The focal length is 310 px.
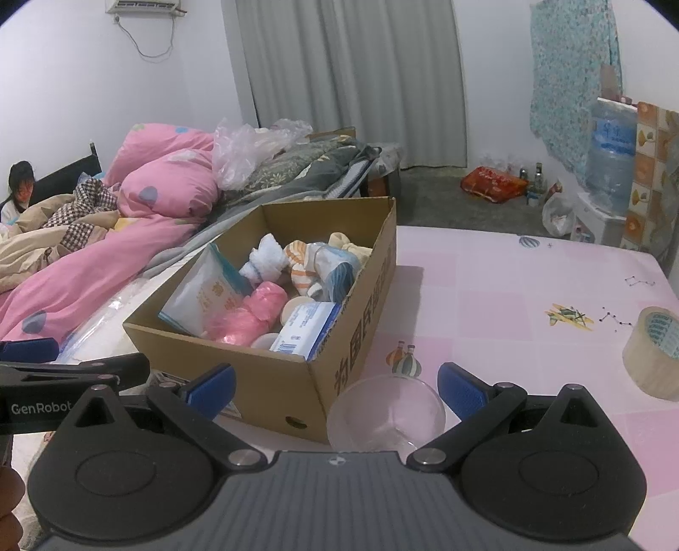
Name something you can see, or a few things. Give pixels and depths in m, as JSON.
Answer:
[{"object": "table", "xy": [509, 297], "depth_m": 0.362}, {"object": "pink plastic roll", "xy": [251, 316], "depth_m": 0.347}, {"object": "blue-white packet", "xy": [306, 329], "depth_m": 0.291}, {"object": "orange-striped sock", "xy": [299, 263], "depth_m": 0.425}, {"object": "open cardboard box", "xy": [357, 339], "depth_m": 0.274}, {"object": "flat pouch", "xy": [204, 293], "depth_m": 0.336}]

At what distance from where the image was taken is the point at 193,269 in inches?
13.26

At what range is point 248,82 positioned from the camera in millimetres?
2492

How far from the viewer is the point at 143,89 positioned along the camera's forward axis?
6.283 feet

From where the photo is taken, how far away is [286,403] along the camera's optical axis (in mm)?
222

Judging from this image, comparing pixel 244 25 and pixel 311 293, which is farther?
pixel 244 25

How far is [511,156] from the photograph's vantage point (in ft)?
6.744

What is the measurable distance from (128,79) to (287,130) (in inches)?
85.45

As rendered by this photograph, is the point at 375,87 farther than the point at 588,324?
Yes

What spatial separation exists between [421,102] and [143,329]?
9.014 feet

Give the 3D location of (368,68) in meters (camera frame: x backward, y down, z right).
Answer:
(-2.237, -1.903, 0.260)

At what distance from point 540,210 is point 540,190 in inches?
12.56

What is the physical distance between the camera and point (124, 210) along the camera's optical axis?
583mm

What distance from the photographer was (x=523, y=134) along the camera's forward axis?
76.37 inches

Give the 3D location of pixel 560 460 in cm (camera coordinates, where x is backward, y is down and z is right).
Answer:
(-4.6, 3.5, 4.6)

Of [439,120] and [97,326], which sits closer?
[97,326]

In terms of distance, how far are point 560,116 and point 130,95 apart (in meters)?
3.112

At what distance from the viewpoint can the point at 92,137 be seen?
1605 mm
